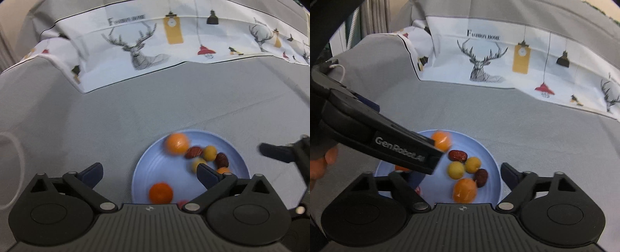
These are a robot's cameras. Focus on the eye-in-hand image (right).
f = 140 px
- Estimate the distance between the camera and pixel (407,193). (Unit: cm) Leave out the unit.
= 6.7
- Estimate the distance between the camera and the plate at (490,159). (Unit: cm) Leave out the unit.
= 23.1
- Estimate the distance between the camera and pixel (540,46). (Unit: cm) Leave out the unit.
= 41.0
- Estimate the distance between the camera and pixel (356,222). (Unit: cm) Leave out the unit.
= 3.6
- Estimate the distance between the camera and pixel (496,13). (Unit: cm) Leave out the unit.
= 40.0
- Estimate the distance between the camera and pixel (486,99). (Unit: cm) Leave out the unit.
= 39.6
